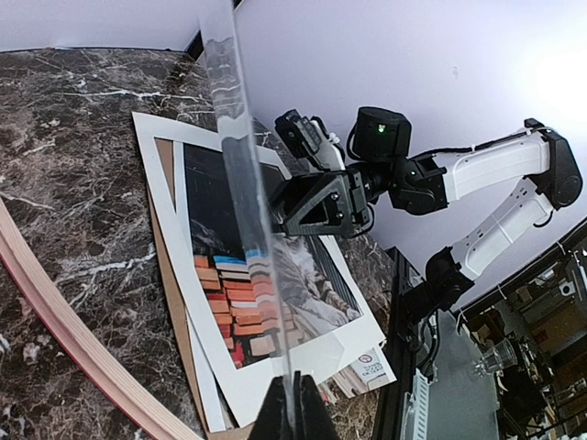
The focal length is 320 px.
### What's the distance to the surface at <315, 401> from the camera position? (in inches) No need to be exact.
3 inches.

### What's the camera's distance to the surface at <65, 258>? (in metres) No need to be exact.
0.22 metres.

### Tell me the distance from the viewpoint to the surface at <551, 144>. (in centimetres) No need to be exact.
32 centimetres.

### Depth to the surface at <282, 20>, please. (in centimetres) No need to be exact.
64 centimetres.

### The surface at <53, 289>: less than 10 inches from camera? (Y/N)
Y.

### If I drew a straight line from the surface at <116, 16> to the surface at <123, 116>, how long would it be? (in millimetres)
247 millimetres.

